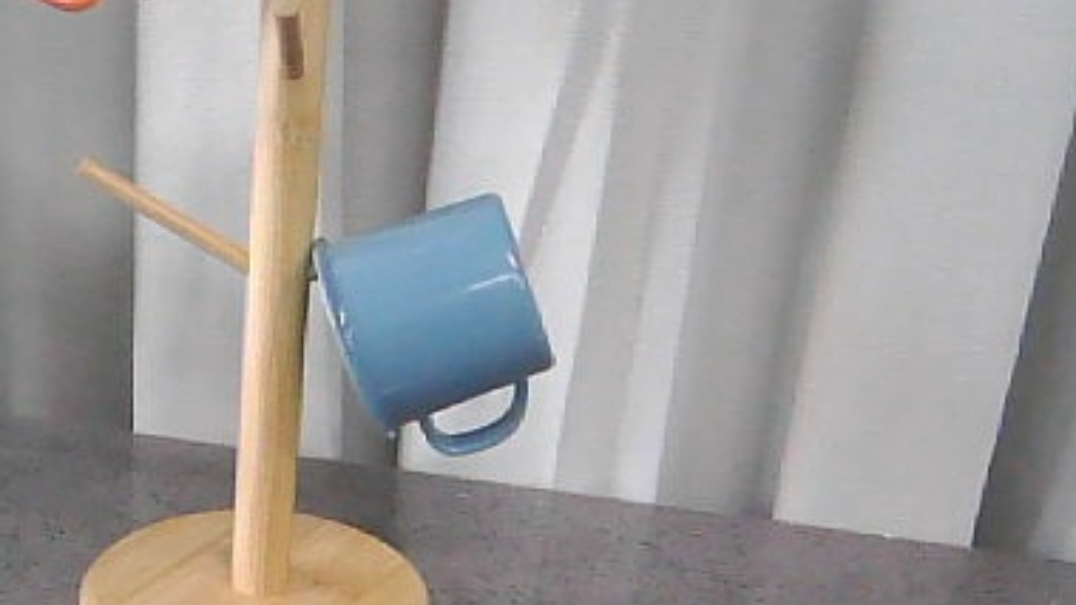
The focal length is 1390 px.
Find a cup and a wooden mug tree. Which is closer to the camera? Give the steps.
Cup: at (430, 299), depth ≈ 46.5 cm
Wooden mug tree: at (259, 603), depth ≈ 52.5 cm
Comparison: 46.5 < 52.5
Closer: cup
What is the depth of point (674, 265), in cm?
62.9
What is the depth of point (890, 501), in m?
0.673
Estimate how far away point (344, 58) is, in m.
0.621
